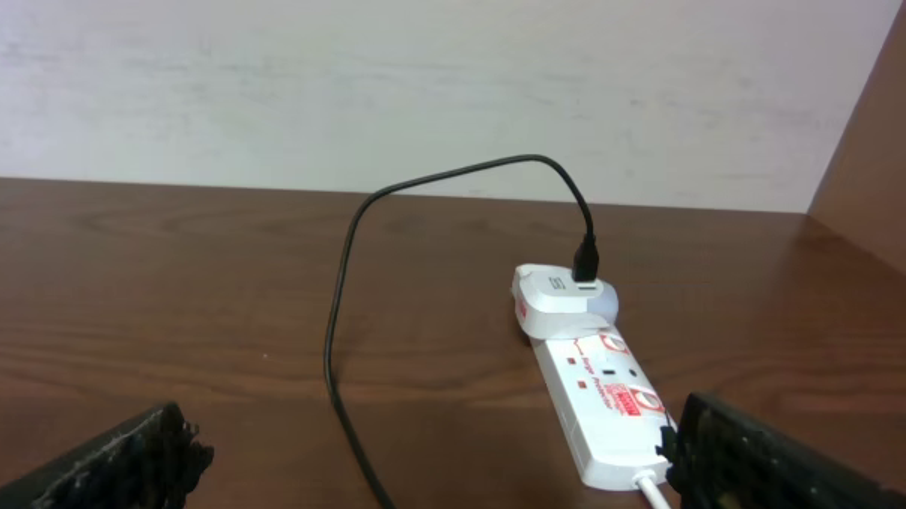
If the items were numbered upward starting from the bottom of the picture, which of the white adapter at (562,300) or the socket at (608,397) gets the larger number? the white adapter
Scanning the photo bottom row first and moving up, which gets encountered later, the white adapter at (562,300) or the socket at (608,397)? the white adapter
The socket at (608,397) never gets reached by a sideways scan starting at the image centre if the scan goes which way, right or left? left
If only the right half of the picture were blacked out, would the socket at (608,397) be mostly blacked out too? yes
